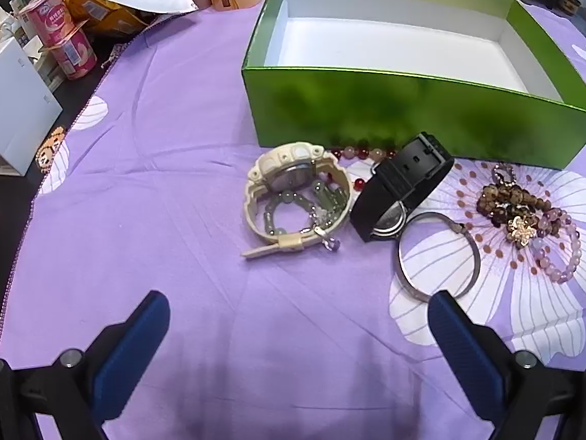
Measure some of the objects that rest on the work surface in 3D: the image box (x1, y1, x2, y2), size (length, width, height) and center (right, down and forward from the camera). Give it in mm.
1. black wristwatch: [350, 132, 454, 242]; [52, 22, 62]; [59, -12, 169] mm
2. beige wristwatch: [242, 142, 353, 259]; [65, 60, 39]; [3, -11, 185] mm

